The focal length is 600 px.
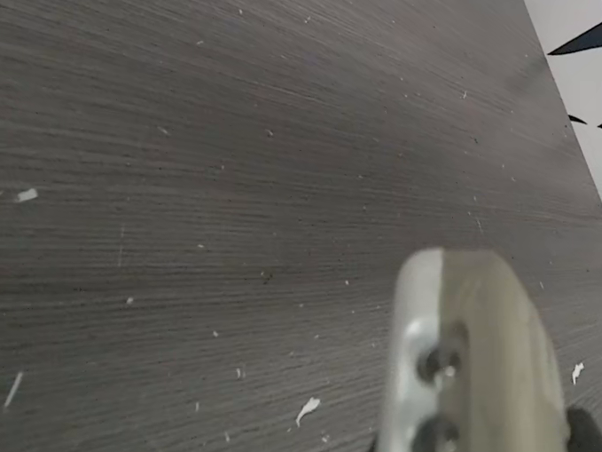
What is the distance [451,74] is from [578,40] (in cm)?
44.0

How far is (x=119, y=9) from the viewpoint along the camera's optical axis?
0.939 ft

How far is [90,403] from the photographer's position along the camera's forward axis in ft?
0.75

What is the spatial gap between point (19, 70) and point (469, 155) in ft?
1.12

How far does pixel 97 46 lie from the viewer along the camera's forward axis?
0.27 meters

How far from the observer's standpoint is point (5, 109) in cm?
23.9

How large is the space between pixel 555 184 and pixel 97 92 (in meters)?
0.51

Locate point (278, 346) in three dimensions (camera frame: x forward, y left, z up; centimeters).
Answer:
(28.5, 0.5, -4.7)

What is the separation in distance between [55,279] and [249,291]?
0.251 ft

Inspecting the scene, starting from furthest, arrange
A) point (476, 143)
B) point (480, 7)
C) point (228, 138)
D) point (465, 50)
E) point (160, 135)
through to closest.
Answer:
point (480, 7), point (465, 50), point (476, 143), point (228, 138), point (160, 135)

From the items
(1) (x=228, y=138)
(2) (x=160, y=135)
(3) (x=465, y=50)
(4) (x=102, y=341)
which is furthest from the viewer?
(3) (x=465, y=50)

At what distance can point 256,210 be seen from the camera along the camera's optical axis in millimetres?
302

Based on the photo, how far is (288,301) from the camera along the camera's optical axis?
0.973 feet

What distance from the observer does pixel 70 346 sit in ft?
0.75

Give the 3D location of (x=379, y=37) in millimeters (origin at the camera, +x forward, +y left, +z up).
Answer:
(452, -60, 136)

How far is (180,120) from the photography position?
11.37 inches

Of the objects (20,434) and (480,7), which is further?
(480,7)

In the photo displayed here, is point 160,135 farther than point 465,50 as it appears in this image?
No

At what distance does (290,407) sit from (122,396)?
0.07m

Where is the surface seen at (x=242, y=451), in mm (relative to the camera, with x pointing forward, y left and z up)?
(257, 17, -76)

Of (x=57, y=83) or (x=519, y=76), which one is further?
(x=519, y=76)

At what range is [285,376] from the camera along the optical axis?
28.2 centimetres

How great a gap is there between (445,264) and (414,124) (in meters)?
0.38
